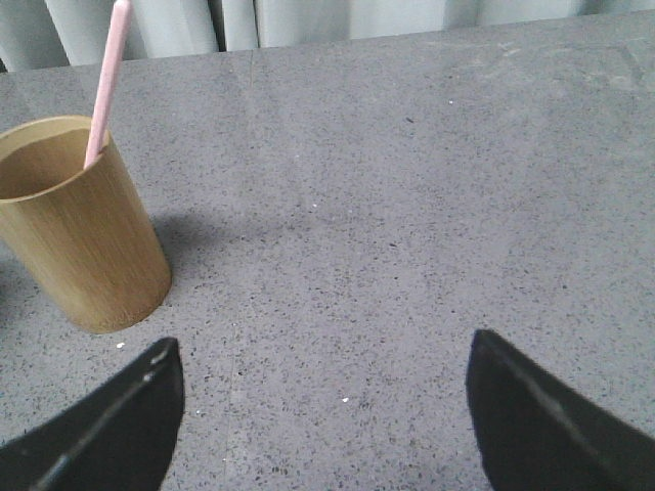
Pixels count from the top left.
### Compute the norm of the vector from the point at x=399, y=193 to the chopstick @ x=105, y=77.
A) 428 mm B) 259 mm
B) 259 mm

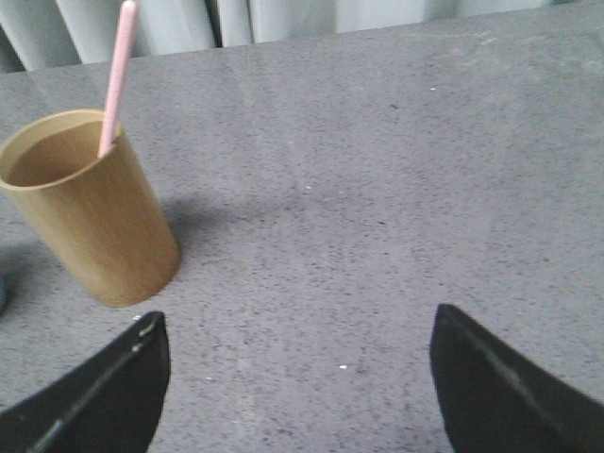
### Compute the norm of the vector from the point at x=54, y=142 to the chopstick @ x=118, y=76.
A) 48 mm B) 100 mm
B) 100 mm

